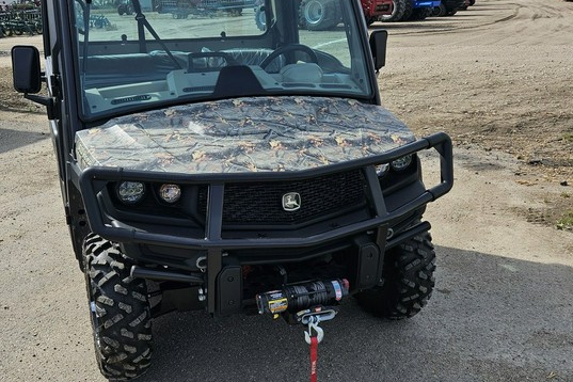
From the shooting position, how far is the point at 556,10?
103 feet

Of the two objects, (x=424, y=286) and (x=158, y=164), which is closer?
(x=158, y=164)

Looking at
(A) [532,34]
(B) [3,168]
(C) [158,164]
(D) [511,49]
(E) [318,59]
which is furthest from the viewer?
(A) [532,34]

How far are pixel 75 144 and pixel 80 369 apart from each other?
1.30m

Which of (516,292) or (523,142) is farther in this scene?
(523,142)

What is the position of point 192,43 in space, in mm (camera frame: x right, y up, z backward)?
(-589, 923, -3720)

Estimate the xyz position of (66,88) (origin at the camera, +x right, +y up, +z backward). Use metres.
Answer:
(-1.21, 0.57, -3.23)

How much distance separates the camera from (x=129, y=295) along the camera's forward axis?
2.92 metres

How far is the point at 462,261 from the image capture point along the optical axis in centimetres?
477

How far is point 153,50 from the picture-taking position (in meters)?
3.57

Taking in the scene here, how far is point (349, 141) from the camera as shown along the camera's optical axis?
120 inches

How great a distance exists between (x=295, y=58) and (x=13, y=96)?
10533 mm

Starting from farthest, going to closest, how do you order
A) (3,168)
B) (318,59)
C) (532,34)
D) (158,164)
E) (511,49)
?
(532,34), (511,49), (3,168), (318,59), (158,164)

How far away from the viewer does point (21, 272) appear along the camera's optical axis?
4512 mm

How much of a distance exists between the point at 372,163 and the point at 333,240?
16.2 inches

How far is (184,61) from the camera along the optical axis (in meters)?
3.59

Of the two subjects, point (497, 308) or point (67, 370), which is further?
point (497, 308)

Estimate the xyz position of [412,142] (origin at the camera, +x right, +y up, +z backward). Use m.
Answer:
(0.65, 0.25, -3.15)

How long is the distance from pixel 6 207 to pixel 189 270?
3991 mm

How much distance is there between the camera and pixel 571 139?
805cm

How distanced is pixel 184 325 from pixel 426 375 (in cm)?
150

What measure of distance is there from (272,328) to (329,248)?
1.09m

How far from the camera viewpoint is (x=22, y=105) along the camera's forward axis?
1166 cm
